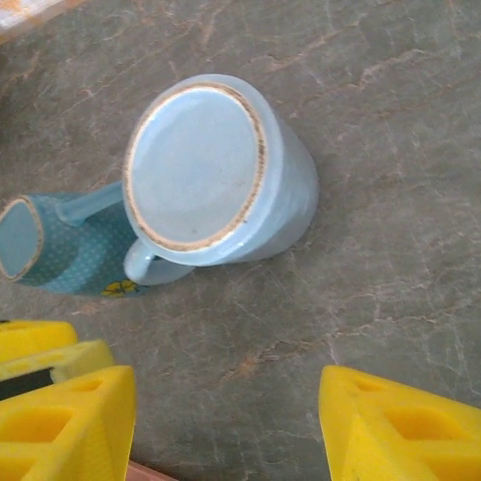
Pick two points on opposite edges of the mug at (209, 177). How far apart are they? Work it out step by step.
Actual span ≈ 10.0 cm
Edges: (186, 81), (230, 262)
Apparent span = √((230 - 186)² + (262 - 81)²) = 186 px
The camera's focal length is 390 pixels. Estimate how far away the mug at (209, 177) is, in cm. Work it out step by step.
Depth = focal length · actual span / apparent span = 390 · 10.0 / 186 = 21.0 cm
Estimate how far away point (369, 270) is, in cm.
23.8
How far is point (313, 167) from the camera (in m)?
0.253
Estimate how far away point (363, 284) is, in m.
0.239
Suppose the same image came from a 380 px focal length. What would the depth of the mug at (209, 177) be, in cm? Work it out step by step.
Depth = focal length · actual span / apparent span = 380 · 10.0 / 186 = 20.4 cm
